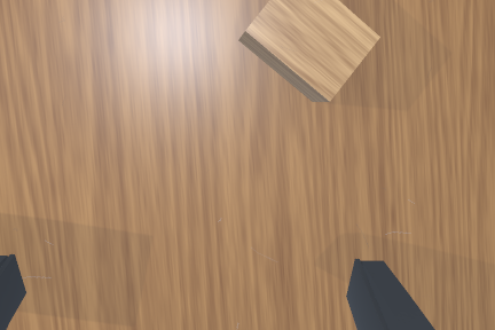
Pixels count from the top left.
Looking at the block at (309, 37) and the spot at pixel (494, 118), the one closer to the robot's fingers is the block at (309, 37).
